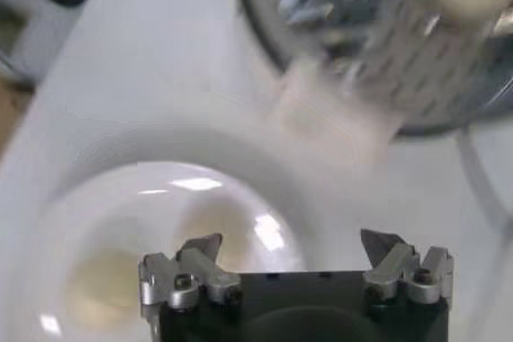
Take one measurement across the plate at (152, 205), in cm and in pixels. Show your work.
Actual size ≈ 28.7 cm
Edge pixels: (9, 336), (252, 191)
Size in the image = √((252 − 9)² + (336 − 191)²) = 283 px
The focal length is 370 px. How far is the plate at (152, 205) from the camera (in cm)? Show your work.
Depth = focal length × actual size ÷ size in the image = 370 × 28.7 ÷ 283 = 37.5 cm
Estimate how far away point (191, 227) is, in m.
0.412
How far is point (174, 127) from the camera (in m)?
0.418
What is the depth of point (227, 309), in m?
0.143
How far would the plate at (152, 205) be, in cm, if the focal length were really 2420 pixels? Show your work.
Depth = focal length × actual size ÷ size in the image = 2420 × 28.7 ÷ 283 = 245.4 cm
